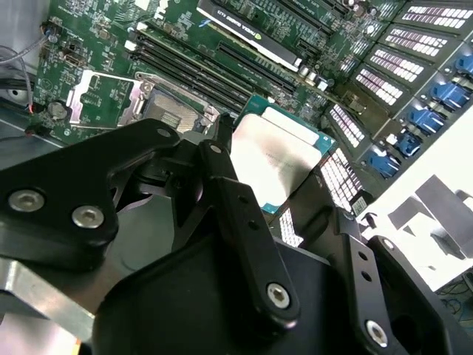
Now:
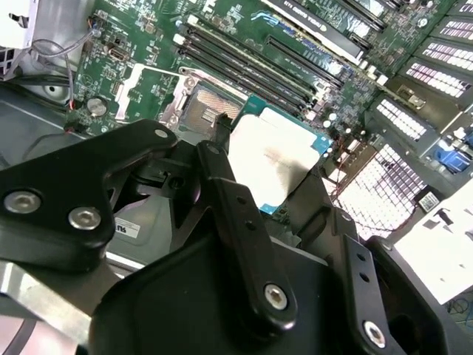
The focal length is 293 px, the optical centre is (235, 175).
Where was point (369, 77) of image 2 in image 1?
[309, 83]
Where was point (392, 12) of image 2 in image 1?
[340, 19]
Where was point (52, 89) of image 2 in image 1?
[15, 93]
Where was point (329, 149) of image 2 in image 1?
hidden
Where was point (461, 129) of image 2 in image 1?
[392, 135]
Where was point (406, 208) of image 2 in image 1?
hidden
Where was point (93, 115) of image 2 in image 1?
[54, 118]
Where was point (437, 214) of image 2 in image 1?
[365, 218]
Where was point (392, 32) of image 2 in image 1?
[341, 38]
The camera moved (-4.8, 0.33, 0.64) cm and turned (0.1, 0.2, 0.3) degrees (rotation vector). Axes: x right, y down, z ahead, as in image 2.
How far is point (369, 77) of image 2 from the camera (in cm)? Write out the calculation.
Match in image 1: (309, 83)
Lens distortion: small
With the camera's turn undone = (309, 83) rotated by (-0.1, -0.2, -0.3) degrees = (307, 83)
Parallax in x = 307 - 369 = -62 px
Pixels from centre = 307 - 235 = 72 px
Depth = (focal length · move right - pixels from centre · move ahead) / parallax = (293 · (-4.8) - 72 · 0.64) / (-62) = (-1406.4 - 46.08) / (-62) = -1452.48 / (-62) = 23.4 cm
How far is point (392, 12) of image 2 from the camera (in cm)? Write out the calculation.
Match in image 1: (340, 19)
Lens distortion: small
With the camera's turn undone = (340, 19) rotated by (-0.1, -0.2, -0.3) degrees = (338, 19)
Parallax in x = 338 - 392 = -54 px
Pixels from centre = 338 - 235 = 103 px
Depth = (focal length · move right - pixels from centre · move ahead) / parallax = (293 · (-4.8) - 103 · 0.64) / (-54) = (-1406.4 - 65.92) / (-54) = -1472.32 / (-54) = 27.3 cm
